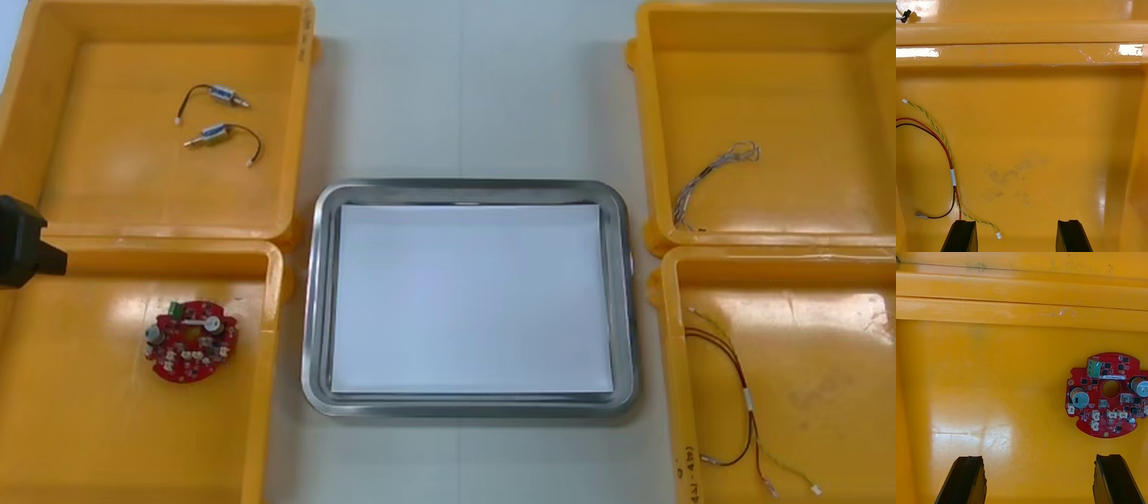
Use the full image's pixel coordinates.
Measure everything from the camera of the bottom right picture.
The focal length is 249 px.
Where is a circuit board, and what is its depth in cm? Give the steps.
Position in the image: (1109, 395)
Edges: (1107, 437), (1112, 353)
Size in the image = sqrt((1112 - 1107)^2 + (437 - 353)^2) = 84 px
Real size ≈ 8.9 cm
Distance from the camera = focal length * real size / size in the image = 249 * 8.9 / 84 = 26.4 cm
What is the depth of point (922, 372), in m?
0.245
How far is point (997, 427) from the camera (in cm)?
26.8
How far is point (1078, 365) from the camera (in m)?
0.251
